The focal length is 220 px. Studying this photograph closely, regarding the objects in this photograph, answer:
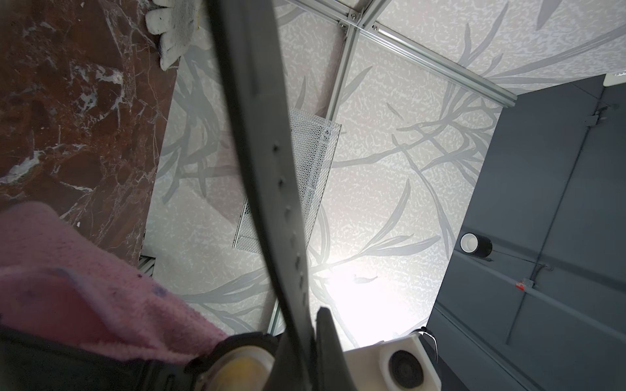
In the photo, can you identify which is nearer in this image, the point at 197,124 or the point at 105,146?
the point at 105,146

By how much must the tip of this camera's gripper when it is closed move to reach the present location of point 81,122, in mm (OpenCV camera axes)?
(-282, -133, 172)

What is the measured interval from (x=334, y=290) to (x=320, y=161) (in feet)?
1.318

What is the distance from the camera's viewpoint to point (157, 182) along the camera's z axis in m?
0.575

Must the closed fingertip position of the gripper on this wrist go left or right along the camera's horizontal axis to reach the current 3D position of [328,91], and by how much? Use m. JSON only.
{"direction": "right", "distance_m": 0.048}

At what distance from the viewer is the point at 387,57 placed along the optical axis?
2.107 ft

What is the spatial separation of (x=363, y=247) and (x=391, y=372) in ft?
1.932

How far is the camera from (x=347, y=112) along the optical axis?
2.123 ft

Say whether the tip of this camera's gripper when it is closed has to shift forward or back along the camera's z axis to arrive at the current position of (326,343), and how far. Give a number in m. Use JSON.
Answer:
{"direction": "back", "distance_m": 0.023}

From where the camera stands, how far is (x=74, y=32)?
0.232 metres

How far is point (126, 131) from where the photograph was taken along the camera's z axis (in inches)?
13.98

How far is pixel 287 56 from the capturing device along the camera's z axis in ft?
1.936

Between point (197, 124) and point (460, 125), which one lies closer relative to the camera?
point (197, 124)

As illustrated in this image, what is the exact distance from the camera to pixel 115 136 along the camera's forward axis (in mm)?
333

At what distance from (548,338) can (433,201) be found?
2.112 metres

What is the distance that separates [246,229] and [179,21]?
0.423 metres

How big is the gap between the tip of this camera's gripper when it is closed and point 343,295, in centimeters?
70.1

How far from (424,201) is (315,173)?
1.308ft

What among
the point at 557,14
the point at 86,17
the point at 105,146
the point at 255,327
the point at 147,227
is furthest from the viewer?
the point at 255,327

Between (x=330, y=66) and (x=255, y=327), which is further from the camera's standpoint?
(x=255, y=327)

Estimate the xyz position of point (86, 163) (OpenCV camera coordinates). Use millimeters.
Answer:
(-300, -40, 291)

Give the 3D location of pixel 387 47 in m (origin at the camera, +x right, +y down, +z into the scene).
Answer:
(0.216, -0.396, 0.628)

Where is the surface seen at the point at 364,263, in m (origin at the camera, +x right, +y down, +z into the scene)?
(0.175, 0.216, 0.733)

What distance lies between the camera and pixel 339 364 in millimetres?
64

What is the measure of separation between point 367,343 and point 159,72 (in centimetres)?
93.5

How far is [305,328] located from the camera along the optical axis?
0.065 meters

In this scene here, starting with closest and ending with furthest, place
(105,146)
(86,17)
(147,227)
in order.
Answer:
(86,17) → (105,146) → (147,227)
